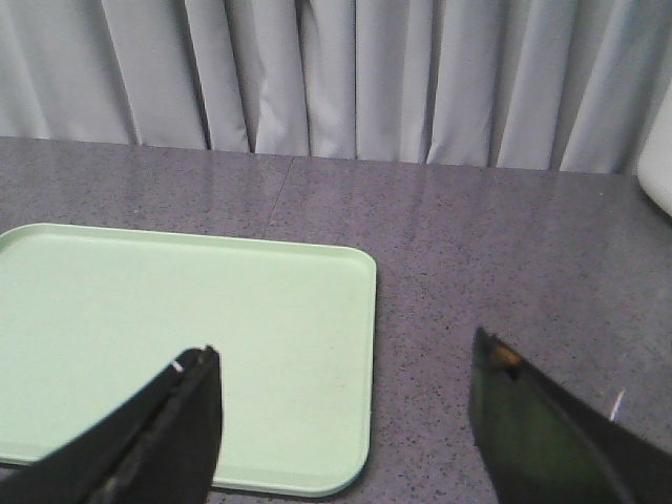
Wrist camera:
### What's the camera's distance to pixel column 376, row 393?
378 millimetres

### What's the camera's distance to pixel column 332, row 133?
734 millimetres

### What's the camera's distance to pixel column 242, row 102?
735 millimetres

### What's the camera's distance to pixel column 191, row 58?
703 millimetres

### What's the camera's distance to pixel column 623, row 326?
449 millimetres

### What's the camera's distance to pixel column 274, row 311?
451 millimetres

